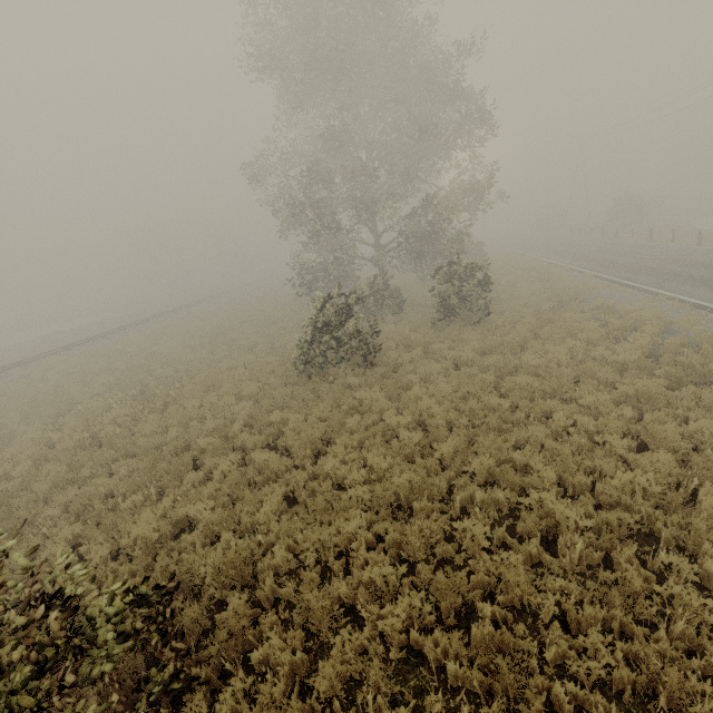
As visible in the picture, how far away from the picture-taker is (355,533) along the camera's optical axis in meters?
6.27

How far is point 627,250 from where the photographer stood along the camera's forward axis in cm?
2514

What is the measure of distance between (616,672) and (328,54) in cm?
2278

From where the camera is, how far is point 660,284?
635 inches

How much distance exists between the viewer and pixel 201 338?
78.2 feet

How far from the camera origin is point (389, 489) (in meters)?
6.97

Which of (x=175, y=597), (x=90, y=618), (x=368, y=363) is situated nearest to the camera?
(x=90, y=618)

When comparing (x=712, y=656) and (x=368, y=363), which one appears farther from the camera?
(x=368, y=363)

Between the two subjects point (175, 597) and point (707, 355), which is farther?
point (707, 355)

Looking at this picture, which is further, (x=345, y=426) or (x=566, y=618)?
(x=345, y=426)

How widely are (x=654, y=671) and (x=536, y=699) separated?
125cm

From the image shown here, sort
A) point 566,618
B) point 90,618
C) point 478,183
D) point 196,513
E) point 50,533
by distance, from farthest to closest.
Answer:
point 478,183 → point 50,533 → point 196,513 → point 566,618 → point 90,618

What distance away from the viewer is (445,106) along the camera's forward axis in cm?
1914

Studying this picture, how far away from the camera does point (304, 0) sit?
18094 millimetres

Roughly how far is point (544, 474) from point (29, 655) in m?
6.80

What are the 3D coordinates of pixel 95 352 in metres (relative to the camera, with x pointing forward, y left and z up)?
(25.41, 18.62, 0.28)

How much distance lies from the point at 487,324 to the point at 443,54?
1521 centimetres

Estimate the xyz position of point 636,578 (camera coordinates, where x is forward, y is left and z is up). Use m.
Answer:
(4.43, -3.48, -2.76)

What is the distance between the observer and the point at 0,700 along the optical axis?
258cm

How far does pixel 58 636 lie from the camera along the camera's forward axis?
290 centimetres

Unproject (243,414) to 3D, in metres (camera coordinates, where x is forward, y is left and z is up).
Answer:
(10.79, 3.42, -1.77)
